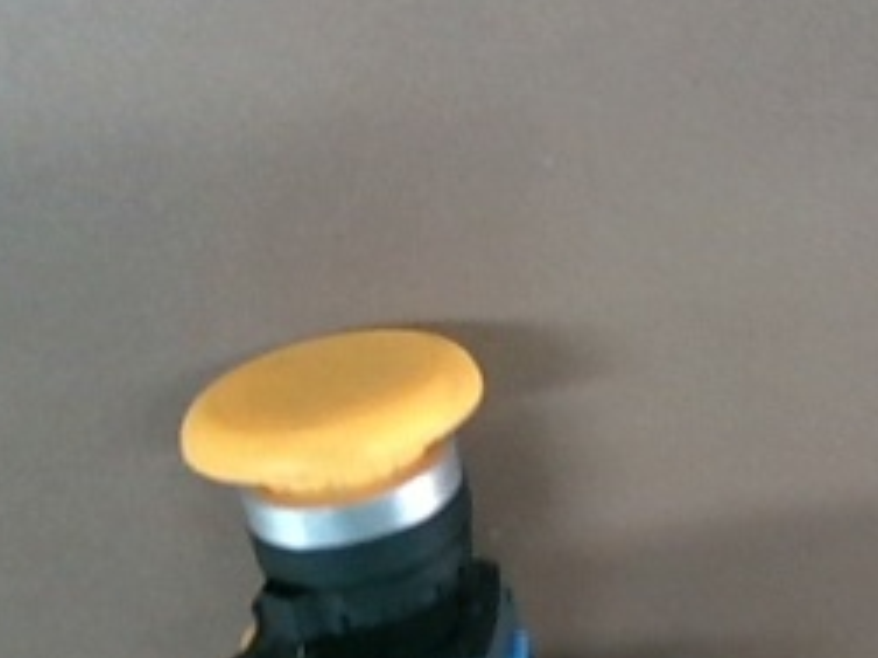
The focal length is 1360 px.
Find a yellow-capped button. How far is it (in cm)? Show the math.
Pixel: (327, 421)
Opposite edges: (183, 457), (482, 382)
Apparent size = √((482 − 183)² + (457 − 382)²) = 308 px
Actual size ≈ 3.8 cm
Depth = focal length × actual size ÷ apparent size = 1360 × 3.8 ÷ 308 = 16.8 cm
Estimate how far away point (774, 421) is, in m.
0.200
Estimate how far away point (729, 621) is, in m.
0.209
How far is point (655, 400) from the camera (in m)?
0.199
